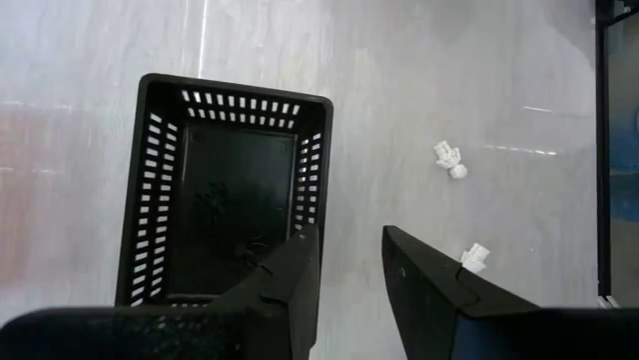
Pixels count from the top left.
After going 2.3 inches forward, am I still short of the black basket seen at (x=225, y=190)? Yes.
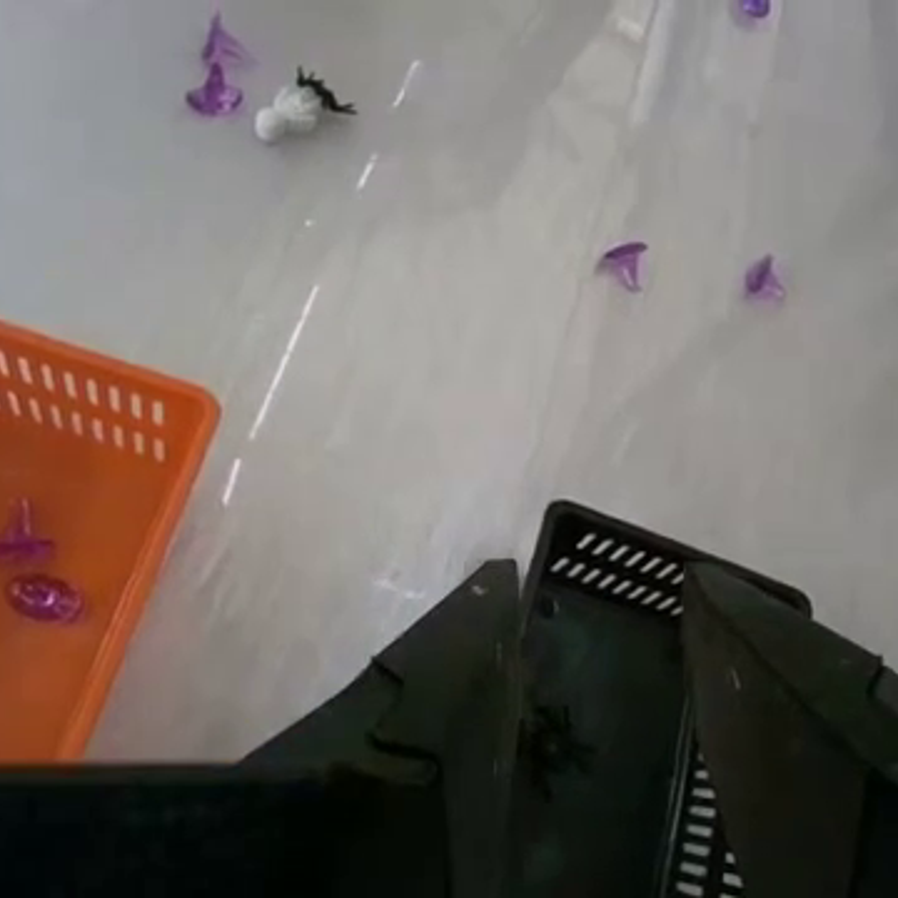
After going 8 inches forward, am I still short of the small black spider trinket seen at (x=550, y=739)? No.
